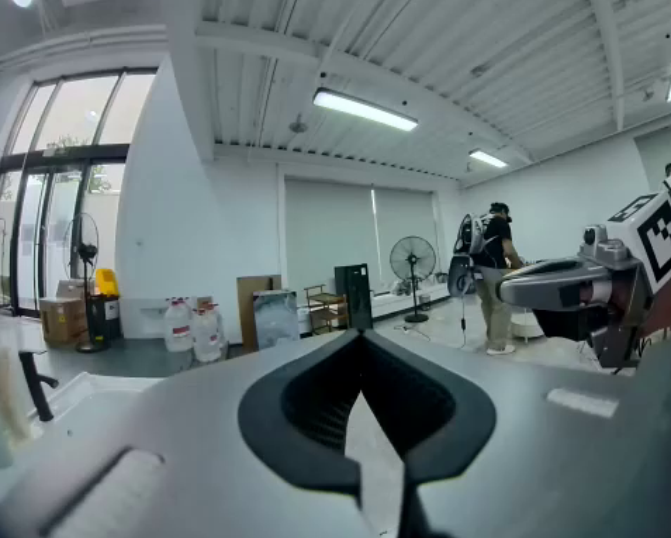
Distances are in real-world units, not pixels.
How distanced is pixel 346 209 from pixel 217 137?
7.562 feet

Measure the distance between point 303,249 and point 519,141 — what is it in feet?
13.412

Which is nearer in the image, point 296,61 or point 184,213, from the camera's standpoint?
point 296,61

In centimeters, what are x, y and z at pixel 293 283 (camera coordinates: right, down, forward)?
(-62.5, 22.5, 316.7)

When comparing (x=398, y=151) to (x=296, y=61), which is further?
(x=398, y=151)

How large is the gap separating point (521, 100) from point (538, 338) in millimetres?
2827

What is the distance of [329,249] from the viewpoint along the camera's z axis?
3413mm

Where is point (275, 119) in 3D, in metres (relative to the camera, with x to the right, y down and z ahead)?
(-0.782, -1.777, 2.135)

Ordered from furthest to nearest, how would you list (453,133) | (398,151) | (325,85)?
(398,151), (453,133), (325,85)

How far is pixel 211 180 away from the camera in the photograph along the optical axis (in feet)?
8.591

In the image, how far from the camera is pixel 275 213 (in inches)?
118.39

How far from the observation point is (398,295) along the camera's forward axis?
3.913m

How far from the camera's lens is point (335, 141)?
2.723 m

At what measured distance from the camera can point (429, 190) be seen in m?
4.166

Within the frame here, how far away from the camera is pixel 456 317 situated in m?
3.098

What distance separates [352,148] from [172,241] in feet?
9.583

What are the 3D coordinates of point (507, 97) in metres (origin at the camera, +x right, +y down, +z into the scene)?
(1.983, -1.915, 1.467)

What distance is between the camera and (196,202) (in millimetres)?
2559

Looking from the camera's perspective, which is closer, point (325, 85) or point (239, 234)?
point (325, 85)

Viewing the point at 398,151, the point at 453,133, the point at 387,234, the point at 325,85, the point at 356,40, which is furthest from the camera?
the point at 387,234

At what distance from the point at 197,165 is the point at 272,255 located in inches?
66.51

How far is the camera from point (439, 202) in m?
4.207

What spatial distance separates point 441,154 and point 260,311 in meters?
3.741
